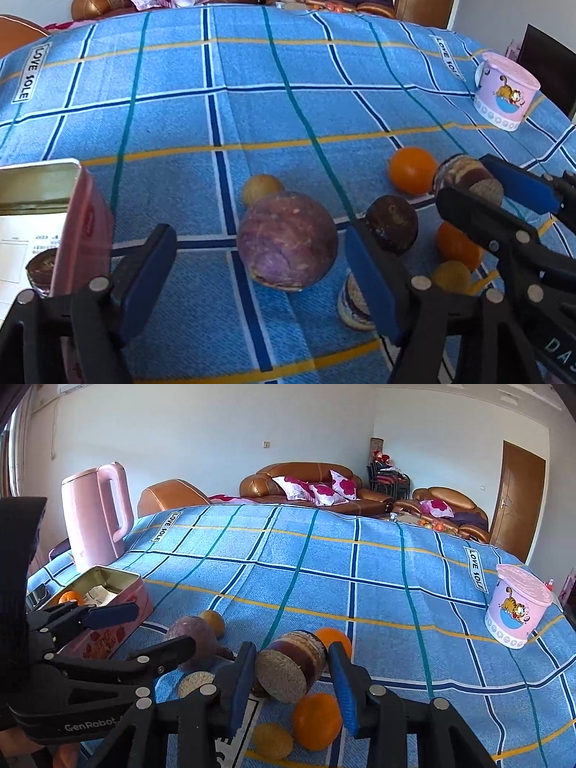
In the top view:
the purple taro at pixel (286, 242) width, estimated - 45 millimetres.
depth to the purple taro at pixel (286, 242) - 111 millimetres.
